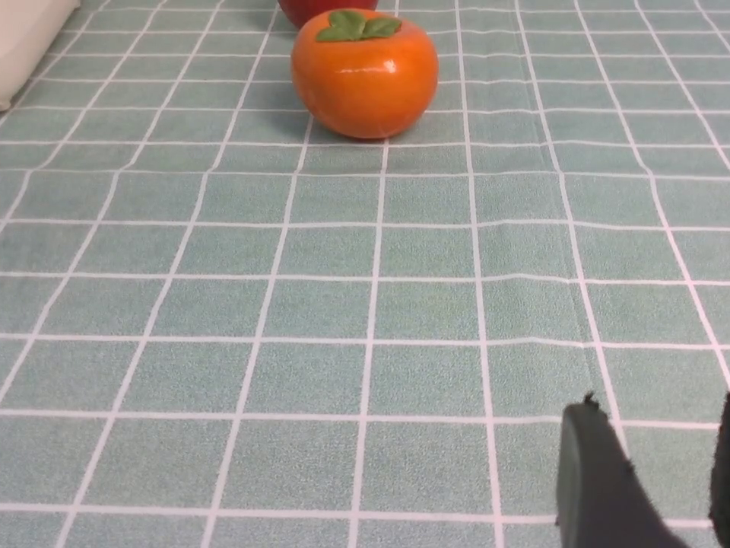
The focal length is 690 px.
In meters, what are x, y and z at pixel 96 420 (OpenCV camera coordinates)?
(-0.104, 0.057, 0.271)

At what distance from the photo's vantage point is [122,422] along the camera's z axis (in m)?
0.27

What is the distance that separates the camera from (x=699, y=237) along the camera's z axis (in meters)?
0.33

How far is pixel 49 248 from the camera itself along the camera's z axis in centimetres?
35.2

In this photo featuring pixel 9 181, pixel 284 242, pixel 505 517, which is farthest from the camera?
pixel 9 181

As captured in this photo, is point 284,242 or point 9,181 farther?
point 9,181

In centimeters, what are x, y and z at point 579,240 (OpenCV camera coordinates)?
(10.5, -1.6, 33.6)

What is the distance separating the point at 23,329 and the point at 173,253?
0.07m

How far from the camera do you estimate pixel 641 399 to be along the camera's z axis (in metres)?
0.26

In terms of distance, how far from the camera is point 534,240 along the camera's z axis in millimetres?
336

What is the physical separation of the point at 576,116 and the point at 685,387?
210 millimetres

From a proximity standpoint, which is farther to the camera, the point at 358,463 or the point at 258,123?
the point at 258,123

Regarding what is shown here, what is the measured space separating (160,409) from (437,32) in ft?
1.21

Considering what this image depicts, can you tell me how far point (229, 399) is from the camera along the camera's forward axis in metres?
0.28

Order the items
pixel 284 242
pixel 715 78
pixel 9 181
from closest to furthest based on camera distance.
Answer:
pixel 284 242 → pixel 9 181 → pixel 715 78

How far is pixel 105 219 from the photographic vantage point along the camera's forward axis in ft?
1.20

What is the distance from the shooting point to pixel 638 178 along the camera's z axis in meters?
0.37

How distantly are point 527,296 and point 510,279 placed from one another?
0.043ft

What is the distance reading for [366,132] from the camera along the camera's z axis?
398 mm

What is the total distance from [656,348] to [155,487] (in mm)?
204

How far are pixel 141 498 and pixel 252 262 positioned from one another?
127 millimetres

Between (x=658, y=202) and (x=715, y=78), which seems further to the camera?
(x=715, y=78)

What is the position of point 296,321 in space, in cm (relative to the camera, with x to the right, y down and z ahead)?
(-3.0, 2.1, 30.5)
